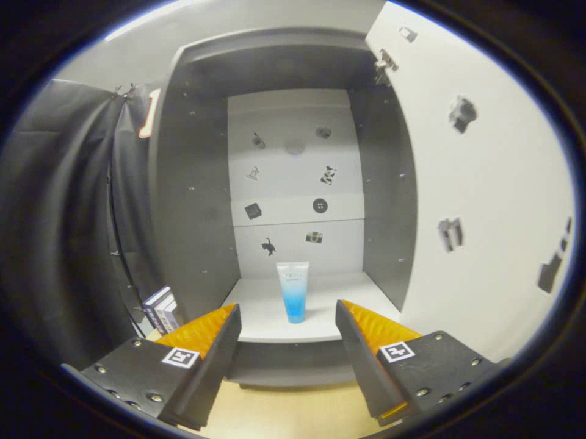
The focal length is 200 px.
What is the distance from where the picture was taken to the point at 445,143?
17.3 cm

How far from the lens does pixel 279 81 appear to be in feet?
1.406

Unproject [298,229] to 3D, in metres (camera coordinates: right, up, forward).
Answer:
(0.016, -0.031, 0.541)

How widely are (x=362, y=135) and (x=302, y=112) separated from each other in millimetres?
190

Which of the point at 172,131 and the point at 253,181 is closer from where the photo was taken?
the point at 172,131

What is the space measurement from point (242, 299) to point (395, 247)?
34.8 cm

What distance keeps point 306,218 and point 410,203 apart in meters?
0.297

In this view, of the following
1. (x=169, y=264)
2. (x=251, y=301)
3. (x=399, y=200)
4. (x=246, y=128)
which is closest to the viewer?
(x=169, y=264)

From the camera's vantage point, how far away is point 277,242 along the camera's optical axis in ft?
1.783

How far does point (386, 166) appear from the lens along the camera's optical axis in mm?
362

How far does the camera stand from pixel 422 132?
8.34 inches

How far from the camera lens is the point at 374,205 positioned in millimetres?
451

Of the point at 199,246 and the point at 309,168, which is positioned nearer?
the point at 199,246

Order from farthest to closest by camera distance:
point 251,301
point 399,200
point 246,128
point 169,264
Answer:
point 246,128
point 251,301
point 399,200
point 169,264

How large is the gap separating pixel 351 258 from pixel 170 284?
0.467 meters

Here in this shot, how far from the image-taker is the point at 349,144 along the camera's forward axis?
1.702 feet

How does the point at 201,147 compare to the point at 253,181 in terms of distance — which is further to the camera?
the point at 253,181

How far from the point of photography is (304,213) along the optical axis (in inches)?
21.14

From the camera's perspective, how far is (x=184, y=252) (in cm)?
27.9

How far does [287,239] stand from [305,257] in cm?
7.6

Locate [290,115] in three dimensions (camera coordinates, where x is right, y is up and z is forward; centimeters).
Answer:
(-0.6, 34.8, 51.0)

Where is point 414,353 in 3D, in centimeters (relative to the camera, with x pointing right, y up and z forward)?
(5.8, -7.2, 5.9)

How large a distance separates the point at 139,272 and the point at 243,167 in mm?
776
